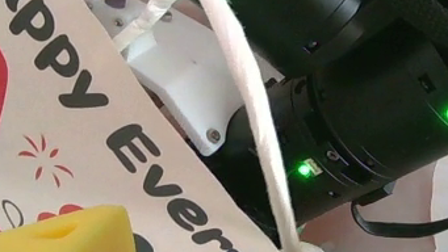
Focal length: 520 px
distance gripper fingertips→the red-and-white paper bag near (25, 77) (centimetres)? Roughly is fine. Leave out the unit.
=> 12
